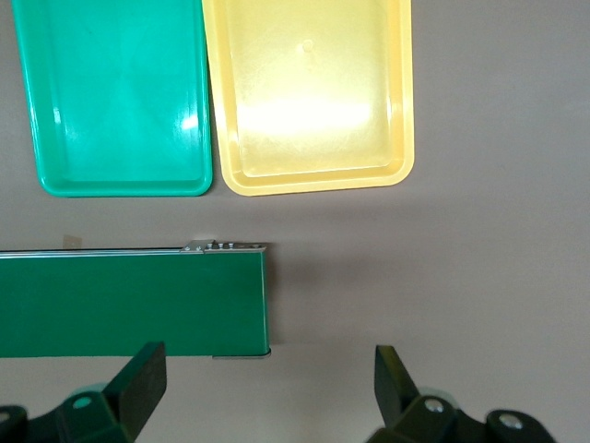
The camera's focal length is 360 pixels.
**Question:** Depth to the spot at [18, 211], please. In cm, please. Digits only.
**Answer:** 54

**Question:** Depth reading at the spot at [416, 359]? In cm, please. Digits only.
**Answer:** 57

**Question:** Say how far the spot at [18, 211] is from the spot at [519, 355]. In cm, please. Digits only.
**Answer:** 82

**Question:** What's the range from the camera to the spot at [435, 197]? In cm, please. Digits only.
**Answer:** 52

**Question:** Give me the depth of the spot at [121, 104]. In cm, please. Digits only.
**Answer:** 51

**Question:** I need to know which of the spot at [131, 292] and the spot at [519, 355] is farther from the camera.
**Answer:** spot at [519, 355]

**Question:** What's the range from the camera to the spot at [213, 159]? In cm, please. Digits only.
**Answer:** 52

